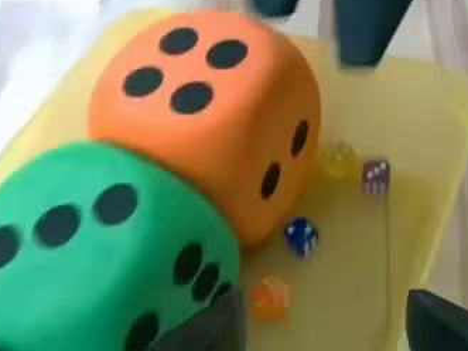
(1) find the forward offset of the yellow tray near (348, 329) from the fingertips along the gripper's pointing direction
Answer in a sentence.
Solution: In the pointing direction, the distance still to close between the jaws and the yellow tray near (348, 329) is 8.1 cm.
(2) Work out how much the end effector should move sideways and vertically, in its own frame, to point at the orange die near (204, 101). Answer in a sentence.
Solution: The alignment correction needed for the orange die near (204, 101) in the gripper frame is 4.2 cm left and 4.1 cm up.
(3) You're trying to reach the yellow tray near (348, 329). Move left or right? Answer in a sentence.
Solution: To line up with the yellow tray near (348, 329), the gripper must shift right.
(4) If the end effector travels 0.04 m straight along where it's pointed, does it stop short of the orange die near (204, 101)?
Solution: Yep
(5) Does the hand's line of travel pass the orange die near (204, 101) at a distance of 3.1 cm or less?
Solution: Nope
